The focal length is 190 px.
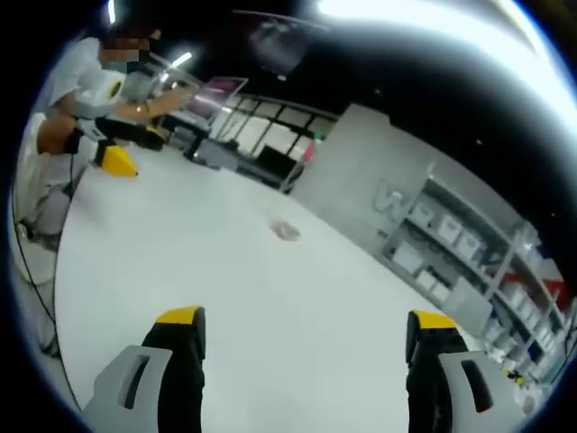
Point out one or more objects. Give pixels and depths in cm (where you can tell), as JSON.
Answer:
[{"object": "cable", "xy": [22, 253]}, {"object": "bag", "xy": [287, 231], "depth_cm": 50.6}]

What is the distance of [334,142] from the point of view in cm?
320.7

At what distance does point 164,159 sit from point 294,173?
10.144 ft

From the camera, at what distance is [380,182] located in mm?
2790

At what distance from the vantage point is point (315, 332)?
0.216 meters

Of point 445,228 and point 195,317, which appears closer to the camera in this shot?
point 195,317

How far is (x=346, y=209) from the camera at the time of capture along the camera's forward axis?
9.678 feet

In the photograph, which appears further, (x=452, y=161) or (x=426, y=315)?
(x=452, y=161)

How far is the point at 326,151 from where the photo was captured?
323.8 cm

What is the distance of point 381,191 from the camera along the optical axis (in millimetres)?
2760

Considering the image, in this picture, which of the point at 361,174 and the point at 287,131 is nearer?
the point at 361,174

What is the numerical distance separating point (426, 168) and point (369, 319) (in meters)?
3.069

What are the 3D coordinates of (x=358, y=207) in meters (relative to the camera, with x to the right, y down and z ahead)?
(0.914, -0.241, 2.878)

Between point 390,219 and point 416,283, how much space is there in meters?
1.073

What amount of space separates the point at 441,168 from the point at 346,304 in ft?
10.376

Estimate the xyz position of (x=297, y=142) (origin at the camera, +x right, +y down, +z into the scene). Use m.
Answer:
(-0.059, -1.724, 3.888)

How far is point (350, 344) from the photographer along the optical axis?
0.221 metres

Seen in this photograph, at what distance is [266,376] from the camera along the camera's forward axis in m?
0.121
